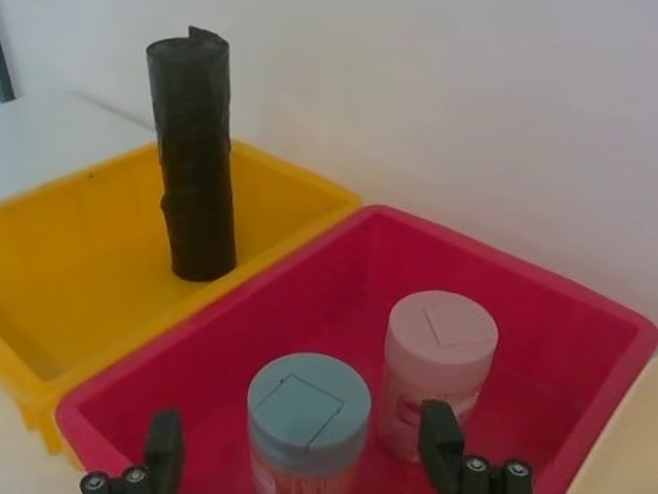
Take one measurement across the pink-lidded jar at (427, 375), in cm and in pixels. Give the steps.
Physical size ≈ 4.2 cm
Edges: (386, 369), (482, 384)
Size in pixels = √((482 − 386)² + (384 − 369)²) = 97 px
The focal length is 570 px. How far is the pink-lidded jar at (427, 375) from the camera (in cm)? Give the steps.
Depth = focal length × physical size / size in pixels = 570 × 4.2 / 97 = 24.7 cm
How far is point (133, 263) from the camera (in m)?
0.414
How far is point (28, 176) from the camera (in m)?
0.523
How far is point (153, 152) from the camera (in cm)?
41.9
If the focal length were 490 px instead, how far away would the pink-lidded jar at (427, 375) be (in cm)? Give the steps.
Depth = focal length × physical size / size in pixels = 490 × 4.2 / 97 = 21.2 cm
